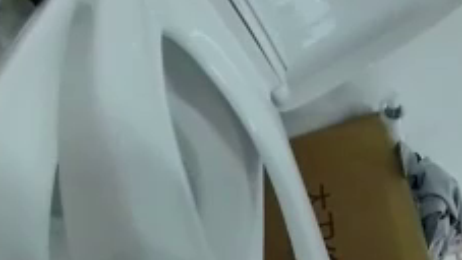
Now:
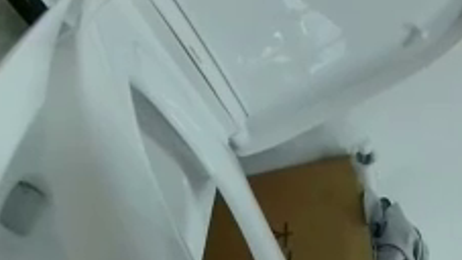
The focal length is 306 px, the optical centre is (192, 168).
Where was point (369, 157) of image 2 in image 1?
[398, 111]
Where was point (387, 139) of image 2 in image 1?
[412, 93]
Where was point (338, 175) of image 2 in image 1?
[369, 132]
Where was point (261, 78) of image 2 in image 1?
[299, 27]
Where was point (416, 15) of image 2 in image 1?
out of view
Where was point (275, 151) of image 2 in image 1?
[300, 114]
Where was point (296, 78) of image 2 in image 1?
[333, 25]
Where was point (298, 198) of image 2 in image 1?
[330, 158]
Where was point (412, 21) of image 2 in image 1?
out of view
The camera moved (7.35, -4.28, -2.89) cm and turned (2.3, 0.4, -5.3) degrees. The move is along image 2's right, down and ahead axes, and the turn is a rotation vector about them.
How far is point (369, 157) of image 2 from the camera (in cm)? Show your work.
In image 1: (398, 111)
Lens distortion: too large to triangulate
Estimated depth ≈ 75.0 cm
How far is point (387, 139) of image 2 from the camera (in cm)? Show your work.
In image 1: (412, 93)
Lens distortion: too large to triangulate
Estimated depth ≈ 78.8 cm
